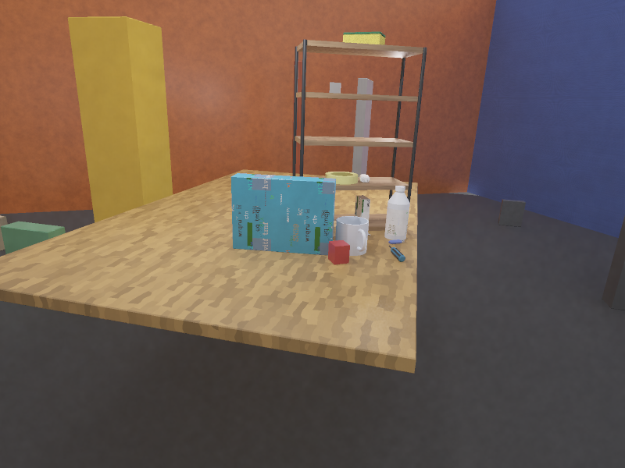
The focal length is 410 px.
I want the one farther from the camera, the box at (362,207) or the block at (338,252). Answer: box
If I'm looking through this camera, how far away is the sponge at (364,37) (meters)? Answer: 1.21
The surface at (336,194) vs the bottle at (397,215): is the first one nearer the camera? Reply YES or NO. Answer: NO
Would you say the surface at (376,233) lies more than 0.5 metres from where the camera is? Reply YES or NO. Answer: YES
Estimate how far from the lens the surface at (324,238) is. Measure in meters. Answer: 1.11
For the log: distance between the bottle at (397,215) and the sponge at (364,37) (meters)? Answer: 0.54
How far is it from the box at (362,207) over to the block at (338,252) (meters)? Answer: 0.35
